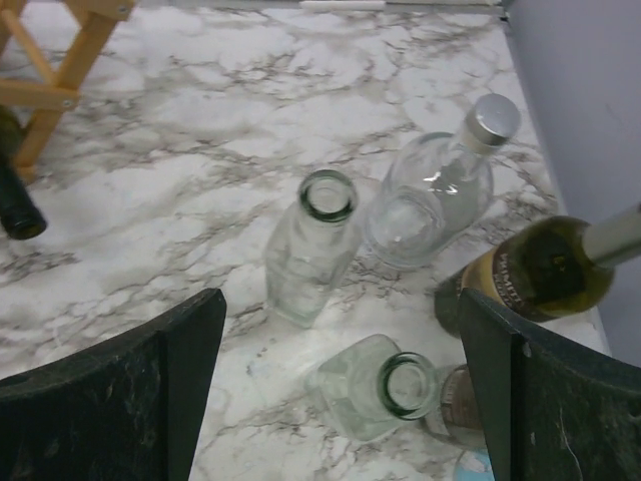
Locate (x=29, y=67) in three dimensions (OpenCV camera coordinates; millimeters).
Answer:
(-313, -187, 495)

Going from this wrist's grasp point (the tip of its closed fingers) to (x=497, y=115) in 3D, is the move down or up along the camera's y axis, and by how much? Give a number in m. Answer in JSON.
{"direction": "up", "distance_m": 0.101}

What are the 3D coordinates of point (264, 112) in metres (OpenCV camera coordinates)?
(-0.065, -0.152, 0.527)

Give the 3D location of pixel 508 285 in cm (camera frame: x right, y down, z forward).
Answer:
(13.9, 3.3, 31.1)

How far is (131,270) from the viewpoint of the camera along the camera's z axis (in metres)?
0.451

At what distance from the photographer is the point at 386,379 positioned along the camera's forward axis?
190mm

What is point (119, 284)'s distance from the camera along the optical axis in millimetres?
445

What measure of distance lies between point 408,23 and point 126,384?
630 mm

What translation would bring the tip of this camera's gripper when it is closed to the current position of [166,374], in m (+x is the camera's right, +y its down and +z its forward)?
(-0.045, 0.013, -0.040)

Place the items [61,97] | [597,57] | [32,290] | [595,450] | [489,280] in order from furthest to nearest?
[597,57] → [32,290] → [61,97] → [489,280] → [595,450]

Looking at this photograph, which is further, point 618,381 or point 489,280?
point 489,280

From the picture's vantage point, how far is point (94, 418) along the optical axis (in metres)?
0.080

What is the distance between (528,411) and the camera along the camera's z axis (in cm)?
8.7

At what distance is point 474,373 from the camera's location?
0.129 metres

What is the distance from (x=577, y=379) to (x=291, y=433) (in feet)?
1.276

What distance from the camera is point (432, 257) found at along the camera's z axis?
0.432m

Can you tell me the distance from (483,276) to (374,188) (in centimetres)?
19.9

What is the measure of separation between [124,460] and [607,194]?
58.5 centimetres

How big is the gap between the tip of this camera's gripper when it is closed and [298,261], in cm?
12.1

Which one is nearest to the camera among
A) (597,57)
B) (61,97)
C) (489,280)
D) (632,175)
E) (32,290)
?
(489,280)

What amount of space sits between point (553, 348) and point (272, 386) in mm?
374

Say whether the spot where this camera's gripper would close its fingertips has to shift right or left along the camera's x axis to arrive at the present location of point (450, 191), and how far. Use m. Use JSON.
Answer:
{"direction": "right", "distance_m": 0.097}

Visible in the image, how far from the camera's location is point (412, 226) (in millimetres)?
378

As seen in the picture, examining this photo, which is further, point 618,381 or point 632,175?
point 632,175

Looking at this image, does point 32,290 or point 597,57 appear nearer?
point 32,290

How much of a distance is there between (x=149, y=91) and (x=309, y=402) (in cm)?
39.1

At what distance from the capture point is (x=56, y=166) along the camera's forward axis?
478 millimetres
